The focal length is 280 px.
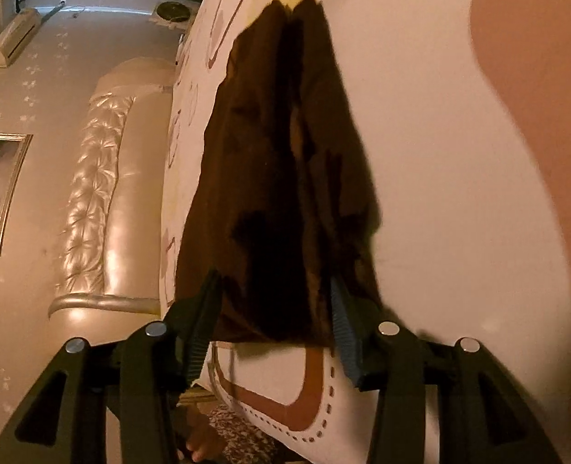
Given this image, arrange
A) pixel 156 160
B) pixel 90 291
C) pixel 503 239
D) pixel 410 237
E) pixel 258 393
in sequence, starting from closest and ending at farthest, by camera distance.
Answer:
pixel 503 239 → pixel 410 237 → pixel 258 393 → pixel 90 291 → pixel 156 160

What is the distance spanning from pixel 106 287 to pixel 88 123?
1.042m

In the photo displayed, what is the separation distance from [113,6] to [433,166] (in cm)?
343.0

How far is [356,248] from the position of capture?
12.5 centimetres

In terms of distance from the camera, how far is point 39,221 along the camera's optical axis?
1.194 m

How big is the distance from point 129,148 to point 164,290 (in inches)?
32.24

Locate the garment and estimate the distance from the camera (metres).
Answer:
[288,166], 0.150 metres

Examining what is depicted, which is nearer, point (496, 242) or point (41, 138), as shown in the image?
point (496, 242)

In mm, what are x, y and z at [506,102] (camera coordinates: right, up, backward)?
(71, 39, -61)

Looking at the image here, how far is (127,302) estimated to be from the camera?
1017 mm

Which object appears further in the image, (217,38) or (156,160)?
(156,160)

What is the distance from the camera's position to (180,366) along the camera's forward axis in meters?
0.068

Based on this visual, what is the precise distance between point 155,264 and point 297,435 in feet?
3.667

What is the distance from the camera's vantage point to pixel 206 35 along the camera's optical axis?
0.665 metres

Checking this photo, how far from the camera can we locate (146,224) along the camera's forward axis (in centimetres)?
116.9

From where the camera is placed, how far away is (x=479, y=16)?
6.1cm

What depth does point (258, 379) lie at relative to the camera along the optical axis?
0.721 feet

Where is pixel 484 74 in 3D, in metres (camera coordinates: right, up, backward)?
(0.069, 0.051, -0.067)
